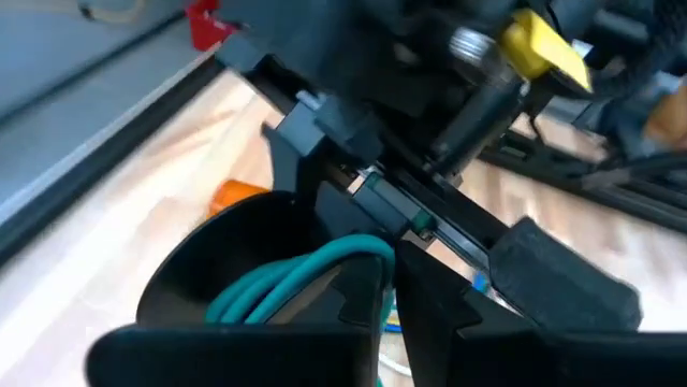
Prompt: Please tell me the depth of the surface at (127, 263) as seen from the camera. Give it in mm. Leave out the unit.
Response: 275

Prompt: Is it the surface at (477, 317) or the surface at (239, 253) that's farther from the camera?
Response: surface at (239, 253)

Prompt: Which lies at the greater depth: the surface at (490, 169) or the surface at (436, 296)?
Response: surface at (490, 169)

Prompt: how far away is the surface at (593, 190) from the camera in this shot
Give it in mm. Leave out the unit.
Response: 471

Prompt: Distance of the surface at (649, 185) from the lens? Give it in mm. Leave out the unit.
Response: 499

